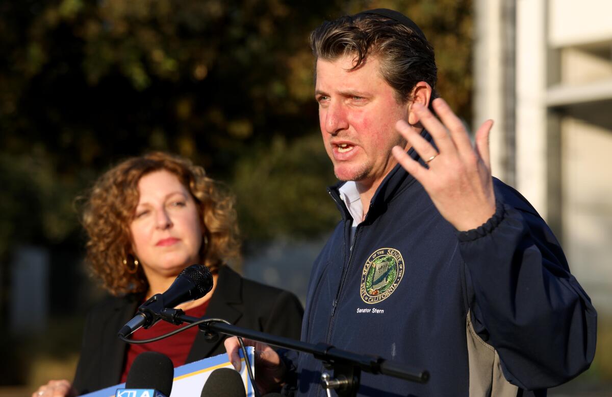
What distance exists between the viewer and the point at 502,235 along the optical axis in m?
3.62

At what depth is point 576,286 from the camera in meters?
3.91

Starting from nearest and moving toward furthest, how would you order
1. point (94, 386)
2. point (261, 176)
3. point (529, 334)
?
point (529, 334) → point (94, 386) → point (261, 176)

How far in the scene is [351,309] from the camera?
4867 mm

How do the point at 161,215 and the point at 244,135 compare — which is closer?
the point at 161,215

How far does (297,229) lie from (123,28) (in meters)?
20.0

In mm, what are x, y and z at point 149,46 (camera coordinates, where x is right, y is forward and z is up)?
(-1532, 14961, 1489)

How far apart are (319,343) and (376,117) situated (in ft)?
3.97

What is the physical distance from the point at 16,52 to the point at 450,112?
12056 mm

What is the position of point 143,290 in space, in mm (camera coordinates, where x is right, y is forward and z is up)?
(-876, 8234, -498)

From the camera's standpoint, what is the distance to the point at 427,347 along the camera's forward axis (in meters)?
4.39

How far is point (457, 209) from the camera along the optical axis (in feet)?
12.0

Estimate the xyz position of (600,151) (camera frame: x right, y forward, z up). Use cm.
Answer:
(314, 1633, 50)

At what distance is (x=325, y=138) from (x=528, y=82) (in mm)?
9249

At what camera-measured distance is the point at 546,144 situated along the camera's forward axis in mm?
14250

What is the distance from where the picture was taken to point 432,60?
17.5 feet

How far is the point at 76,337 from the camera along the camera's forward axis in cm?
3331

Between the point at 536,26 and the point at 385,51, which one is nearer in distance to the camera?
the point at 385,51

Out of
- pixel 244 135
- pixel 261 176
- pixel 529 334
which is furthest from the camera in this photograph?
pixel 261 176

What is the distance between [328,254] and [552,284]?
2162mm

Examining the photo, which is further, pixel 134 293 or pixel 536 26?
pixel 536 26

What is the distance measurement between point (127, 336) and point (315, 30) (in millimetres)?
1558

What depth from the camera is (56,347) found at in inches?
1273
